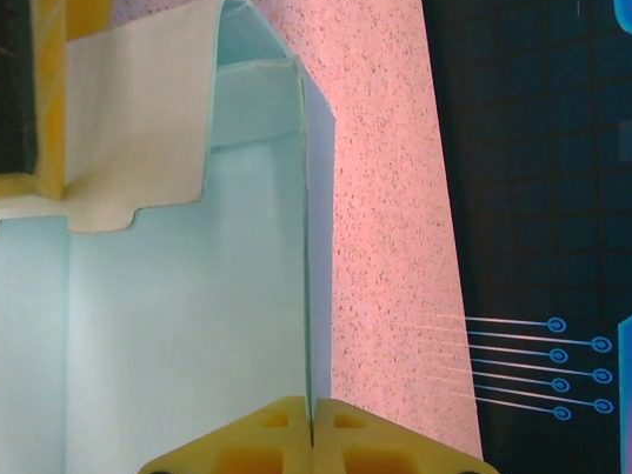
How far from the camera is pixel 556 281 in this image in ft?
1.521

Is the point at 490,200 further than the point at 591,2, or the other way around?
the point at 490,200

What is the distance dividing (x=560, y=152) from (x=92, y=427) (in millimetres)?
427

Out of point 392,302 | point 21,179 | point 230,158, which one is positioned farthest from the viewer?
point 392,302

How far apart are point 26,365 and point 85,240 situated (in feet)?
0.148

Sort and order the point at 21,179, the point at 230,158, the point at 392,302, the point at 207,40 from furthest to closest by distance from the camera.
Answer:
the point at 392,302, the point at 230,158, the point at 207,40, the point at 21,179

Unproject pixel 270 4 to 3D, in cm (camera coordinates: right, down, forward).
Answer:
(-2.5, -12.6, 25.0)

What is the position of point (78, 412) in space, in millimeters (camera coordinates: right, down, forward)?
(-85, 63, 160)

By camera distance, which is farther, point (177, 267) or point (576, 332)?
point (576, 332)

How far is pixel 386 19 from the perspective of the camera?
14.23 inches

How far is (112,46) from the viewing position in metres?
0.088

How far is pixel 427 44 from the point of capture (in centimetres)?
44.9

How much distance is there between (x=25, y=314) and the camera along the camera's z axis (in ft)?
0.483

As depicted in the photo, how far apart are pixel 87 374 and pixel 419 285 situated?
29.9cm

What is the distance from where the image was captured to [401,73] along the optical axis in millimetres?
382

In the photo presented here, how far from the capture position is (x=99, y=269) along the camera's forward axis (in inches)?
6.28

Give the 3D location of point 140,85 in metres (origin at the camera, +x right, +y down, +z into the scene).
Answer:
(-0.033, -0.028, 0.085)

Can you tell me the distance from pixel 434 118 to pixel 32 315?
38.0 cm

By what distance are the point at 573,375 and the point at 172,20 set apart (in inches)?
21.06

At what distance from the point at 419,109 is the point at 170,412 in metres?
0.338

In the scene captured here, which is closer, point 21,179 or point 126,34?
point 21,179

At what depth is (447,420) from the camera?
1.504 ft

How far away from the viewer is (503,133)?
1.459 feet
